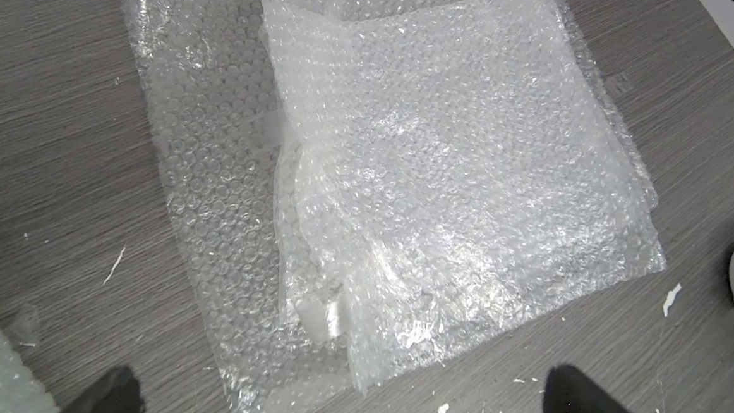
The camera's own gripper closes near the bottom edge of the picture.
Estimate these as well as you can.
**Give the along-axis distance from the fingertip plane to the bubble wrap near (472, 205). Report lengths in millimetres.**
221

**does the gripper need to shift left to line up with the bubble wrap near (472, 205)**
no

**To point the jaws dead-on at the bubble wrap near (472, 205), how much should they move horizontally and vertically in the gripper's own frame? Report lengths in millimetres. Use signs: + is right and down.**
[109, 99]

